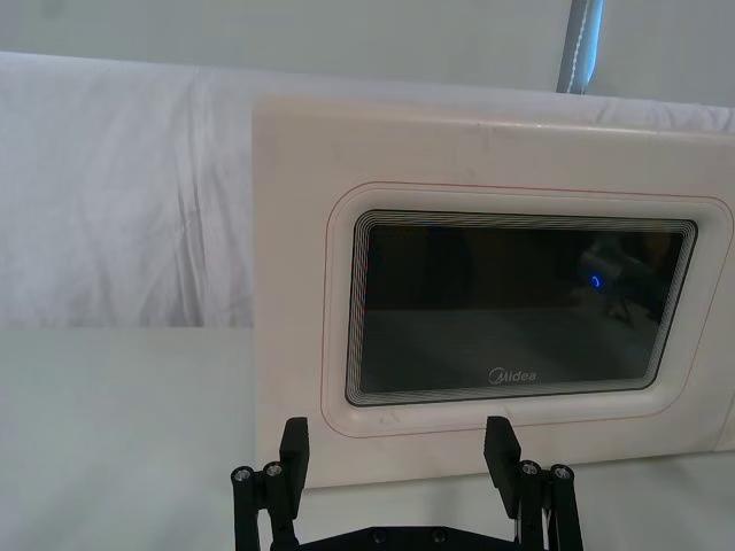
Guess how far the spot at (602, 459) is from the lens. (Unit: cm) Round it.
About 34 cm.
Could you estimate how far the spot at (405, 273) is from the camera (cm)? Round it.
About 27 cm.
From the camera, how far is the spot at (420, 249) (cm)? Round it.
About 26 cm.
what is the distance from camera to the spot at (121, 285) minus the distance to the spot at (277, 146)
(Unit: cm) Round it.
About 39 cm.
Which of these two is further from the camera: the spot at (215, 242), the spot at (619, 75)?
The spot at (619, 75).
